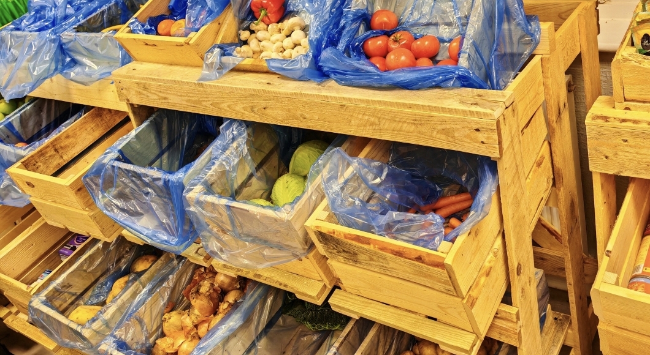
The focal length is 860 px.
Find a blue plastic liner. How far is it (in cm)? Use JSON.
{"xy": [405, 191], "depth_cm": 199.3}
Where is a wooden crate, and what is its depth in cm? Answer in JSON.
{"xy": [419, 268], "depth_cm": 172.8}
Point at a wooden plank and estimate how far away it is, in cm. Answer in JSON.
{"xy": [404, 300], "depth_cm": 186.4}
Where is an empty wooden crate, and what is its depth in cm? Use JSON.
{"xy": [68, 172], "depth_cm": 263.4}
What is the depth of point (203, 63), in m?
2.04
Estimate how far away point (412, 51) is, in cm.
188.2
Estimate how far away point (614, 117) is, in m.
1.69
